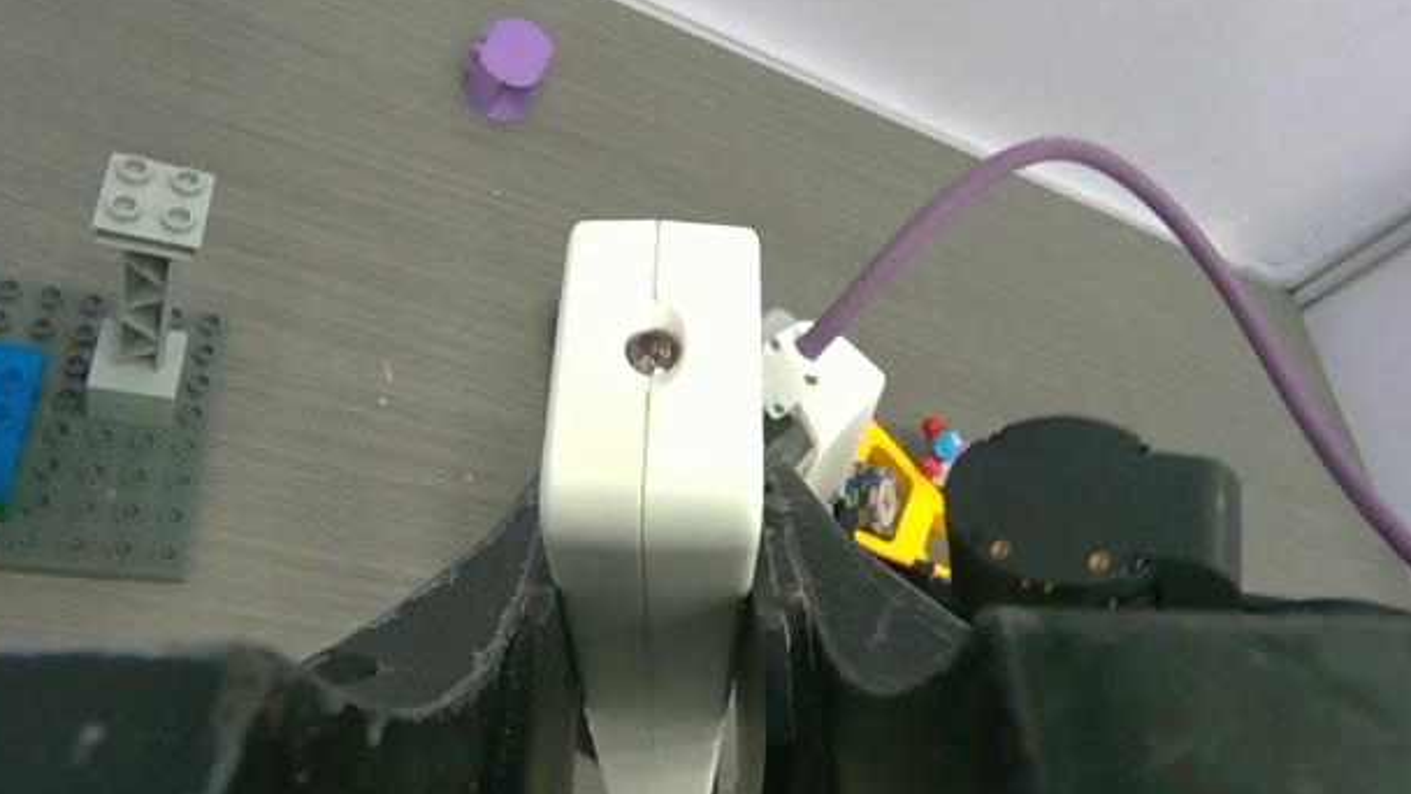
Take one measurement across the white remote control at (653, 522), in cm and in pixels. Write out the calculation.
True size: about 1.9 cm
Edges: (539, 517), (757, 528)
Size in the image = sqrt((757 - 539)^2 + (528 - 517)^2) = 218 px
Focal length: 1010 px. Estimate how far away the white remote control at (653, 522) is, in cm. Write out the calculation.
Depth = focal length * true size / size in the image = 1010 * 1.9 / 218 = 8.8 cm
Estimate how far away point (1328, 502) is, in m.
0.846
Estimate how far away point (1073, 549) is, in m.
0.230
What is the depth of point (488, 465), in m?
0.497
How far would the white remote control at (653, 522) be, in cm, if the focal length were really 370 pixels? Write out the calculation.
Depth = focal length * true size / size in the image = 370 * 1.9 / 218 = 3.2 cm
